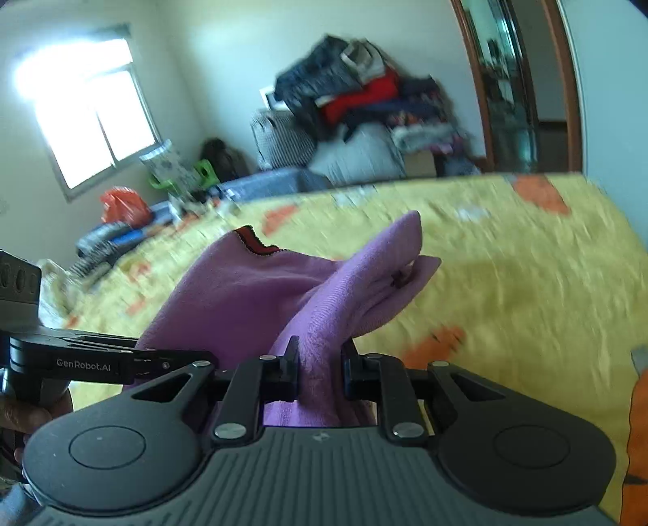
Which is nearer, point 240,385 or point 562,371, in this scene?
point 240,385

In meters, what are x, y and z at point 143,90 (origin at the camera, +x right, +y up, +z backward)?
(-1.764, 1.839, -2.216)

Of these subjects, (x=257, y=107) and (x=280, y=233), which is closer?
(x=280, y=233)

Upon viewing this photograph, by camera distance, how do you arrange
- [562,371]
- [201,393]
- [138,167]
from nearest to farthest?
1. [201,393]
2. [562,371]
3. [138,167]

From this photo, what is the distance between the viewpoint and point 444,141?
1.791 m

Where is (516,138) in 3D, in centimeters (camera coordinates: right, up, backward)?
(220.0, 152.0, -262.1)

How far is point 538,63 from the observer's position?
7.362 ft

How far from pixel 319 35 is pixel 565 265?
2519 millimetres

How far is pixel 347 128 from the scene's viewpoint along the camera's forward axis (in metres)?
1.894

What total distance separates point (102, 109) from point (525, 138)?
14.301 feet

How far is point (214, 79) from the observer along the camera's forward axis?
2.486 metres

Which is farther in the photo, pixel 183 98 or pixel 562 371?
pixel 183 98

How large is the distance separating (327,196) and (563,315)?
2.013 ft

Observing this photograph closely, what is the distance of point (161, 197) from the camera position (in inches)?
94.65

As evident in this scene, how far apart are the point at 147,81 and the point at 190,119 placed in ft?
2.241

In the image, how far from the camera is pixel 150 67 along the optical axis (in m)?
2.211

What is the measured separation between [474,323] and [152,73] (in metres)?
3.462

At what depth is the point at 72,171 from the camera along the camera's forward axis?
1.747 meters

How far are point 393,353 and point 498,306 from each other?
0.436ft

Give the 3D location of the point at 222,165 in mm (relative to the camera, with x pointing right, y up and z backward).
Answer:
(-970, 1077, -2754)

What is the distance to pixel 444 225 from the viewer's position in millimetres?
470

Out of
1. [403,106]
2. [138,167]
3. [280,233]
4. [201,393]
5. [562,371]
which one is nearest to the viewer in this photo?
[201,393]

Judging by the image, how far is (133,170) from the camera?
2246 mm
